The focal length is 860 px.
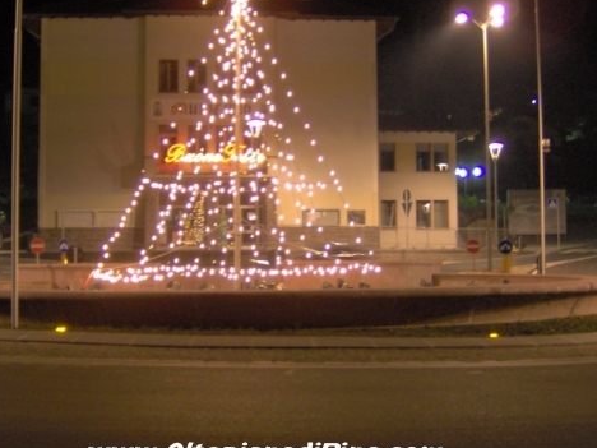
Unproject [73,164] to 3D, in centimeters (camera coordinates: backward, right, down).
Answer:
(-4312, -1135, -302)

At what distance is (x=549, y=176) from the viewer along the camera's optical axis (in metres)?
72.1

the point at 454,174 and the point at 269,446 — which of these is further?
the point at 454,174

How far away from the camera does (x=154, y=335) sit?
15509mm

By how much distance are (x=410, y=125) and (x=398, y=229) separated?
698 centimetres

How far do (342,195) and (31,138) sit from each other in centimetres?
3214

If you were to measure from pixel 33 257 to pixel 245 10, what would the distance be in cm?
2482

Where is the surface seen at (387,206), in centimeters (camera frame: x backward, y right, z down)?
(-4855, 496, -100)

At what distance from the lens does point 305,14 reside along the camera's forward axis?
43760mm

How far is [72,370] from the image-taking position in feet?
40.2

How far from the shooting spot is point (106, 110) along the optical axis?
43.4 m

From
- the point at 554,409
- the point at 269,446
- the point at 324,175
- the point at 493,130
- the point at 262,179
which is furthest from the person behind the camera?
the point at 493,130

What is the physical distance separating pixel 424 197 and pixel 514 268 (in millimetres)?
13896

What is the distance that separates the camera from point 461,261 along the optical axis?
135ft

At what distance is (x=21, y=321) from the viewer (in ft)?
54.3

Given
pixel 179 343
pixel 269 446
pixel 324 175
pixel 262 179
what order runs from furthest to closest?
pixel 324 175 → pixel 262 179 → pixel 179 343 → pixel 269 446

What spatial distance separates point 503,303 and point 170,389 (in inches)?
332

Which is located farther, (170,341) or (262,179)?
(262,179)

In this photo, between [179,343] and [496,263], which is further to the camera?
[496,263]

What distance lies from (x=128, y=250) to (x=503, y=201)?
3673 cm

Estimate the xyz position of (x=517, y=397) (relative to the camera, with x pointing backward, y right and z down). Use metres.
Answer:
(-10.49, 2.62, 2.08)

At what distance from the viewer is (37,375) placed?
11.7 metres

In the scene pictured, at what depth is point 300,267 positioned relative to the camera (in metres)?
22.1
